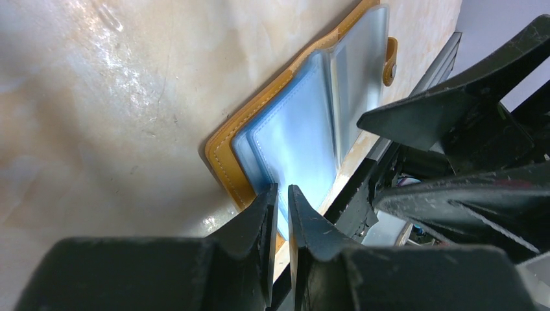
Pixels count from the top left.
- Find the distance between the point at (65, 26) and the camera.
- 66 mm
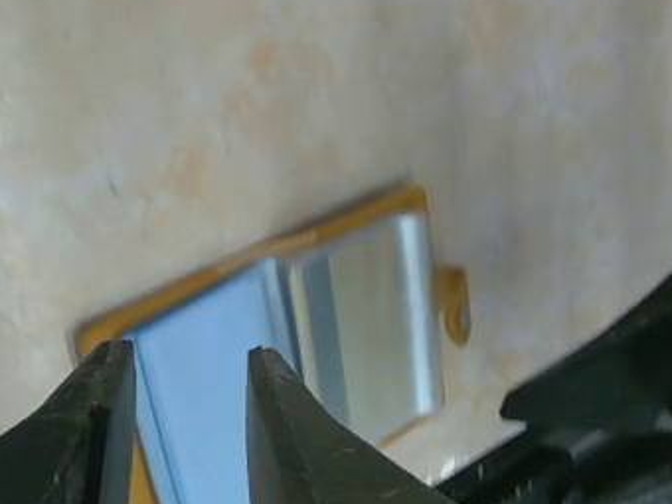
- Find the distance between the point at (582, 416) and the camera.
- 334 mm
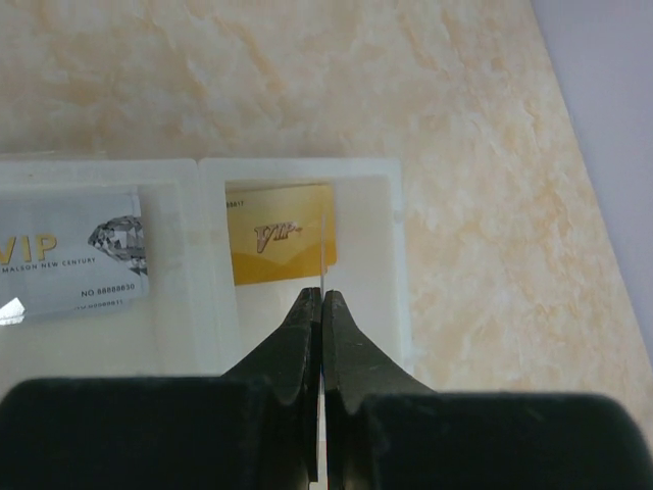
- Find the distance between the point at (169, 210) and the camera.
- 193 mm
